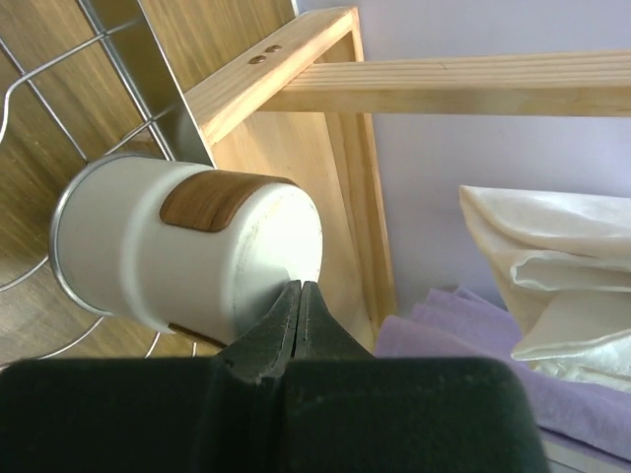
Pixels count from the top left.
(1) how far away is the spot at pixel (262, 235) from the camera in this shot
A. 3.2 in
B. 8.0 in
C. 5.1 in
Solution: C.
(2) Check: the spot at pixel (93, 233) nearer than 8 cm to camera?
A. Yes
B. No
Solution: B.
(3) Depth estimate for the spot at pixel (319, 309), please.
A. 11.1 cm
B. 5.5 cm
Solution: A.
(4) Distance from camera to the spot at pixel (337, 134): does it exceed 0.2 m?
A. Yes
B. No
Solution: A.
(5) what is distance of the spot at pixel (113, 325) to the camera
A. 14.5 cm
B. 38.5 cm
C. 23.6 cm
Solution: C.
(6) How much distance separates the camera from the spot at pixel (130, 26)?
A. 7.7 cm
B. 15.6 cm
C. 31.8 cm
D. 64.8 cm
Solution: B.
